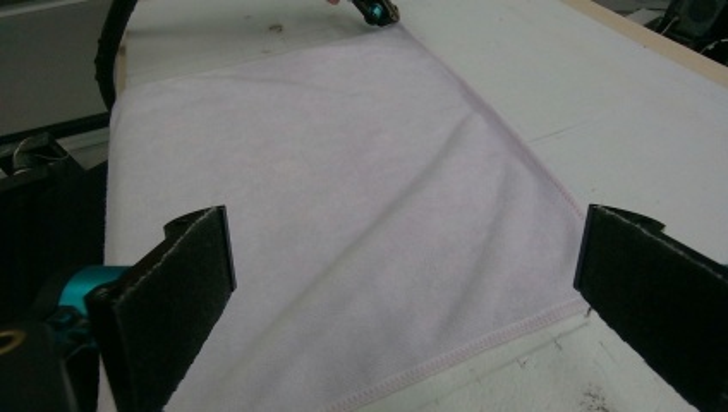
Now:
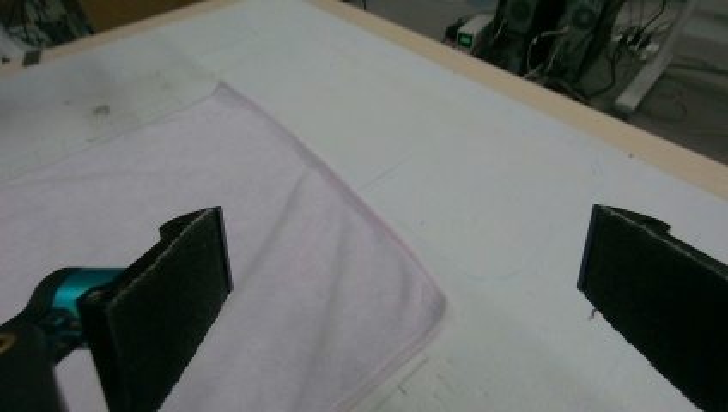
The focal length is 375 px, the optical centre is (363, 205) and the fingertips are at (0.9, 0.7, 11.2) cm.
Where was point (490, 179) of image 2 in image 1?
[678, 161]
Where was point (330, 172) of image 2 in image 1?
[496, 117]
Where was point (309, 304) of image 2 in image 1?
[466, 237]
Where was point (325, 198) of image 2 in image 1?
[488, 142]
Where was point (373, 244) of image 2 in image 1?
[538, 196]
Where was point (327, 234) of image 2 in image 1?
[487, 176]
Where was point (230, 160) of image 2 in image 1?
[394, 90]
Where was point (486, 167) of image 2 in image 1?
[674, 148]
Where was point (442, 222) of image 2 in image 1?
[617, 193]
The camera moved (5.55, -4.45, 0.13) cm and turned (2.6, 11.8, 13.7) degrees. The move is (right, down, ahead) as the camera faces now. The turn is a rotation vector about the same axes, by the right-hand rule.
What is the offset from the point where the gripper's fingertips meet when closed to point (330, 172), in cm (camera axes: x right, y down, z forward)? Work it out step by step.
Same point in image 1: (496, 117)
Lens distortion: small
Corrected for the turn = (496, 117) rotated by (-2.6, -11.8, -13.7) degrees = (393, 120)
Disparity in x = 393 - 330 = 63 px
Pixels from centre = 393 - 363 = 30 px
Depth = (focal length * move right - pixels from centre * move ahead) / disparity = (375 * 5.55 - 30 * 0.13) / 63 = (2081.25 - 3.9) / 63 = 2077.35 / 63 = 33.0 cm
Right of the camera = (x - centre x) * depth / focal length = (330 - 363) * 33.0 / 375 = -2.9 cm
Down from the camera = (y - centre y) * depth / focal length = (172 - 205) * 33.0 / 375 = -2.9 cm
From the fingertips = (right, down, depth) - fingertips = (-2.9, -2.9, 33.0) - (0.9, 0.7, 11.2) = (-3.8, -3.6, 21.8) cm
Between the fingers? no
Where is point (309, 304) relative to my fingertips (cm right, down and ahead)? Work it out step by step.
Same point in image 1: (466, 237)
Lens distortion: small
Corrected for the turn = (466, 237) rotated by (-2.6, -11.8, -13.7) degrees = (394, 237)
Disparity in x = 394 - 309 = 85 px
Pixels from centre = 394 - 363 = 31 px
Depth = (focal length * move right - pixels from centre * move ahead) / disparity = (375 * 5.55 - 31 * 0.13) / 85 = (2081.25 - 4.03) / 85 = 2077.22 / 85 = 24.4 cm
Right of the camera = (x - centre x) * depth / focal length = (309 - 363) * 24.4 / 375 = -3.5 cm
Down from the camera = (y - centre y) * depth / focal length = (304 - 205) * 24.4 / 375 = 6.4 cm
From the fingertips = (right, down, depth) - fingertips = (-3.5, 6.4, 24.4) - (0.9, 0.7, 11.2) = (-4.4, 5.7, 13.2) cm
Between the fingers? no
